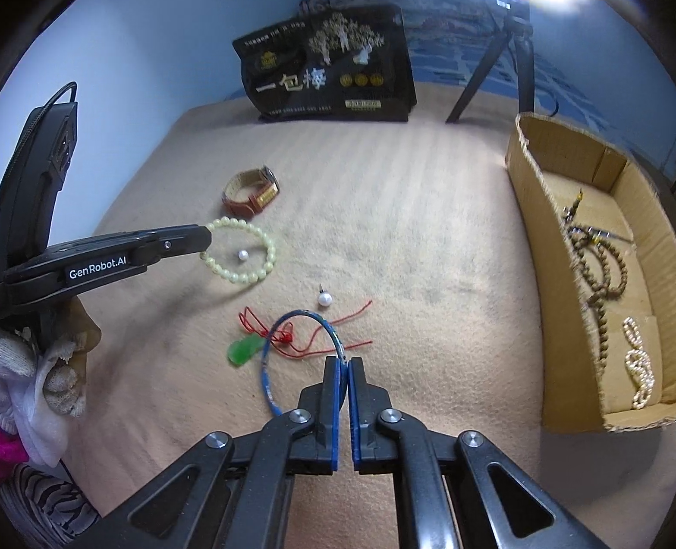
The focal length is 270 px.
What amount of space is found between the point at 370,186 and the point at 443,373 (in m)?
0.17

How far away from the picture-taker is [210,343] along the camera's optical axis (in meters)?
0.19

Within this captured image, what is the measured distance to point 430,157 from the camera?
24.7 centimetres

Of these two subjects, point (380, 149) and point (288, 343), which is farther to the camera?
point (380, 149)

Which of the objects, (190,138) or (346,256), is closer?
(346,256)

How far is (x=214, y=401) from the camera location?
0.529 ft

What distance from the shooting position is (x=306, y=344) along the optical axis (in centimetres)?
17.1

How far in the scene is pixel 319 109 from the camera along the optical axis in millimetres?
320

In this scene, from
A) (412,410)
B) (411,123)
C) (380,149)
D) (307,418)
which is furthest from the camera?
(411,123)

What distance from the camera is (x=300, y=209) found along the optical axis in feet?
0.78

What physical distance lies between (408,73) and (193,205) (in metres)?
0.31

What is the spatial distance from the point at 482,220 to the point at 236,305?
0.700 feet

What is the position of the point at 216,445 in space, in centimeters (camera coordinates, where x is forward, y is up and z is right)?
(5.7, -4.7, -3.4)

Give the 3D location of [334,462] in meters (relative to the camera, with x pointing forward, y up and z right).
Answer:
(0.061, -0.053, -0.001)

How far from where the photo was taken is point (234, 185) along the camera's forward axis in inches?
10.53

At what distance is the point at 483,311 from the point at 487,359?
0.03m

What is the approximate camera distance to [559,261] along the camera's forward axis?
11.4cm

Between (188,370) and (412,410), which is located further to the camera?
(188,370)

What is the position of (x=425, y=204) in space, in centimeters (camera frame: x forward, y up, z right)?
(21.4, 6.1, 7.4)

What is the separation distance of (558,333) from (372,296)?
0.415ft

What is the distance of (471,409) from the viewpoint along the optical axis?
0.13 meters

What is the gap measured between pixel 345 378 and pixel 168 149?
566mm

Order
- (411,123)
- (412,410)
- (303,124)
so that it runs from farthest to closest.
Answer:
(303,124) → (411,123) → (412,410)
